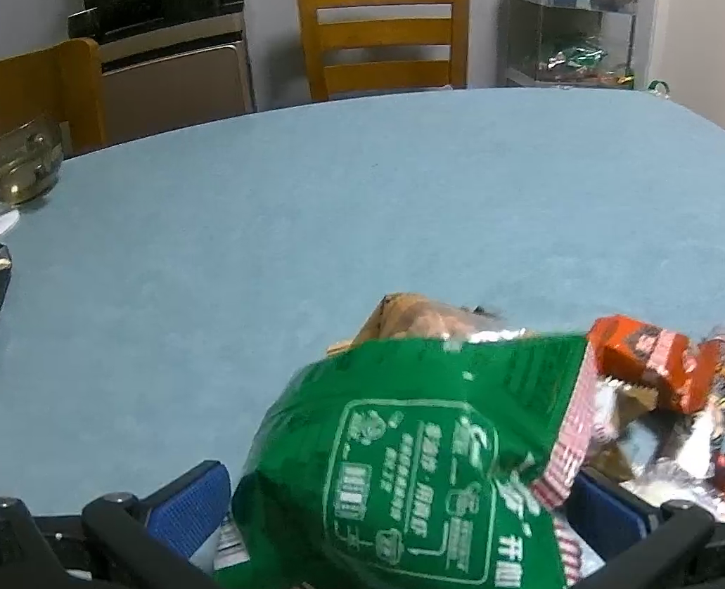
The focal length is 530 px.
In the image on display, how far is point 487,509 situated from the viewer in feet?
0.341

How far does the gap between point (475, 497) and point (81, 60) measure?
557 mm

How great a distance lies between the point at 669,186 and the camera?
1.226ft

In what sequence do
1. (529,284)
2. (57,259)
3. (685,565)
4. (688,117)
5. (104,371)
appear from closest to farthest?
(685,565) → (104,371) → (529,284) → (57,259) → (688,117)

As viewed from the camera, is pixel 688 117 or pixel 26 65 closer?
pixel 26 65

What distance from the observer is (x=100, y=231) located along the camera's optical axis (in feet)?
1.194

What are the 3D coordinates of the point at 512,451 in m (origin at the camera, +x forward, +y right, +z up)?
(0.112, 0.034, -0.036)

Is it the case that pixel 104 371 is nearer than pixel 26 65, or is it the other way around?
pixel 104 371

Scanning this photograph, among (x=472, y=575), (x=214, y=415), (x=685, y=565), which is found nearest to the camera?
(x=685, y=565)

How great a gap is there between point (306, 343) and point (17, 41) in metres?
1.373

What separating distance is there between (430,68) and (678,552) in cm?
128.5

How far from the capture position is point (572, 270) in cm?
28.6

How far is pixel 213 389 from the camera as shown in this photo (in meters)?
0.232

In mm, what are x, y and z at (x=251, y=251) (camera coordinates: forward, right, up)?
(320, -69, 27)

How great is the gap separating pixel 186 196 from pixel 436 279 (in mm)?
222

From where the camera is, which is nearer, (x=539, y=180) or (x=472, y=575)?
(x=472, y=575)

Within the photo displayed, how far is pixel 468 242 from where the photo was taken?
0.313 metres

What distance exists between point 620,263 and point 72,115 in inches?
21.38

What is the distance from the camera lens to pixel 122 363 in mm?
249

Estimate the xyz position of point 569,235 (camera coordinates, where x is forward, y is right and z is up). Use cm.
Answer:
(31.6, 13.2, 4.0)

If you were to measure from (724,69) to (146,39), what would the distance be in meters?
2.024

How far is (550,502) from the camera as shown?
0.361 feet

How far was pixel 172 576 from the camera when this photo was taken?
0.221ft
